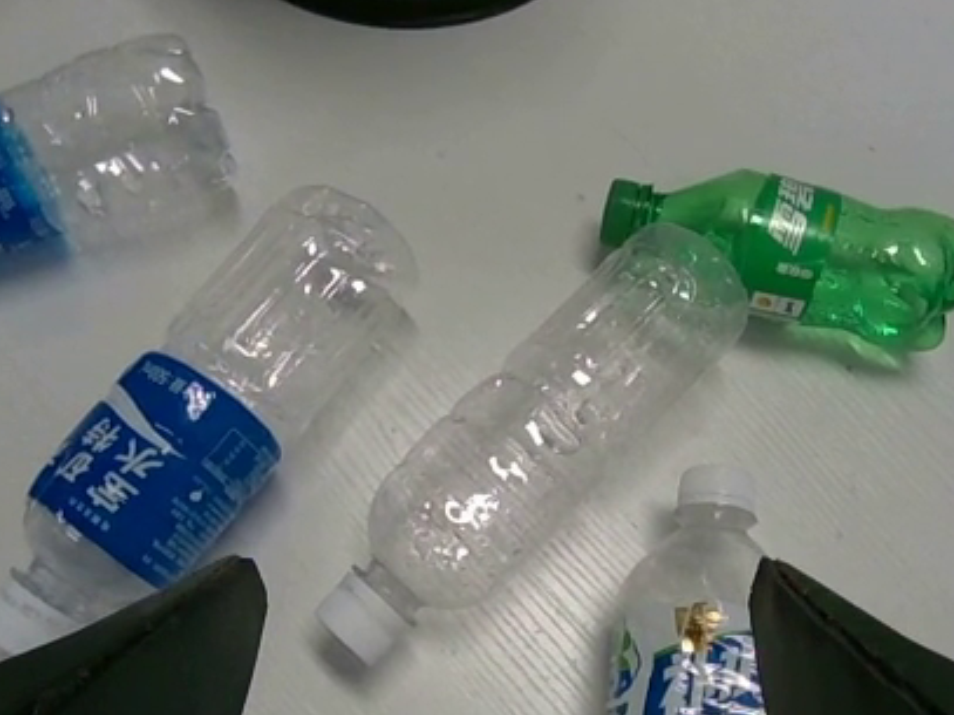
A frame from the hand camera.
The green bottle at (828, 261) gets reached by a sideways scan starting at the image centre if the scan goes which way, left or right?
right

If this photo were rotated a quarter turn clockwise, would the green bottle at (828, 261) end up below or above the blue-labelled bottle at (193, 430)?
below

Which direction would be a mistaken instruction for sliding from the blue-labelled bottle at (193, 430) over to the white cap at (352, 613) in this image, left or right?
left

